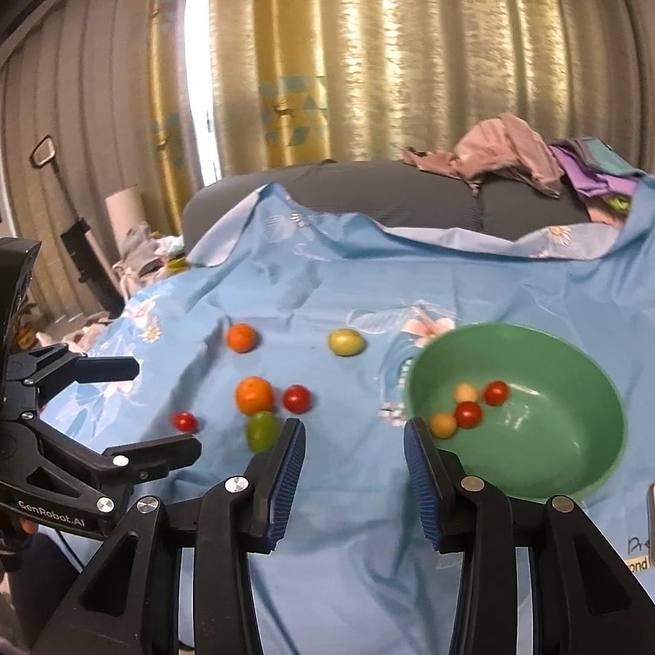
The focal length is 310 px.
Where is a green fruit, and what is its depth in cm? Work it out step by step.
Position in the image: (346, 342)
Edges: (328, 342), (366, 342)
Size in pixels = 366 − 328 = 38 px
Actual size ≈ 4.8 cm
Distance = focal length × actual size / size in pixels = 310 × 4.8 / 38 = 39.2 cm
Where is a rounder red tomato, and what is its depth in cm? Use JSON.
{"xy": [466, 412], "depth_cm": 28.9}
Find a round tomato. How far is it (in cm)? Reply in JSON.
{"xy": [296, 396], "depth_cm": 32.6}
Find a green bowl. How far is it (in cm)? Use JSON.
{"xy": [556, 437], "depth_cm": 26.3}
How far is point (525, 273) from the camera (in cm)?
54.9
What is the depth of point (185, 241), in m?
0.744
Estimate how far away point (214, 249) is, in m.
0.708
